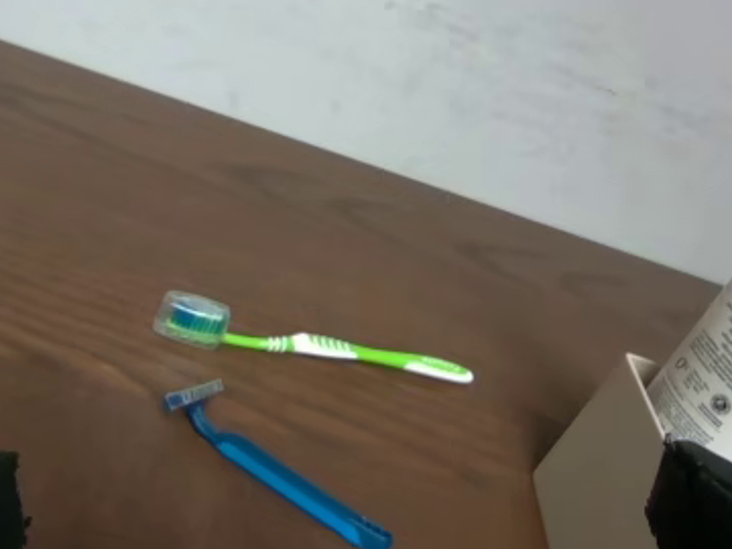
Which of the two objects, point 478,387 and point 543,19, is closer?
point 478,387

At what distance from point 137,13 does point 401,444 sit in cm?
42.8

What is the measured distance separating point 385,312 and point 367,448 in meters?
0.121

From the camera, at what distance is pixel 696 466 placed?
89 millimetres

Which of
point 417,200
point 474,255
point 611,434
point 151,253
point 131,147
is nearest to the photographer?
point 611,434

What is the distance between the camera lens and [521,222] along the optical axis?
646mm

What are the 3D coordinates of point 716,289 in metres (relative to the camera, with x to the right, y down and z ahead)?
(0.355, 0.015, 0.693)

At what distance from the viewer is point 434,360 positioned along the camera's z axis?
406mm

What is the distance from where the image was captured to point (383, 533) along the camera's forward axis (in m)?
0.290

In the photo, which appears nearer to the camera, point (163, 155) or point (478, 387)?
point (478, 387)

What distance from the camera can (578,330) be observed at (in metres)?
0.515

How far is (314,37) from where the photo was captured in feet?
1.838

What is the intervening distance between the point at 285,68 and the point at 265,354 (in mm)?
311

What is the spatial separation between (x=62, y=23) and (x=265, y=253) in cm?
30.4

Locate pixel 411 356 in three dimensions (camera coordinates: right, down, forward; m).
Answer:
(0.026, 0.049, 0.400)

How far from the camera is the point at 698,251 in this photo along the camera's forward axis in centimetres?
68.4

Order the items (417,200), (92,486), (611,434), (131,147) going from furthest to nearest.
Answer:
(417,200) > (131,147) > (611,434) > (92,486)

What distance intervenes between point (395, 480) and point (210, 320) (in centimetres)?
12.2

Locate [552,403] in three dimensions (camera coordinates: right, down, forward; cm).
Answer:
(11.6, 8.1, 42.6)

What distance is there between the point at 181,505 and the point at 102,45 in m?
0.444

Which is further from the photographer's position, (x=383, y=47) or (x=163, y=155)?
(x=383, y=47)

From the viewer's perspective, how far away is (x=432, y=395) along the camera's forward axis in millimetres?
389

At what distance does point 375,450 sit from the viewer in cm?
33.6
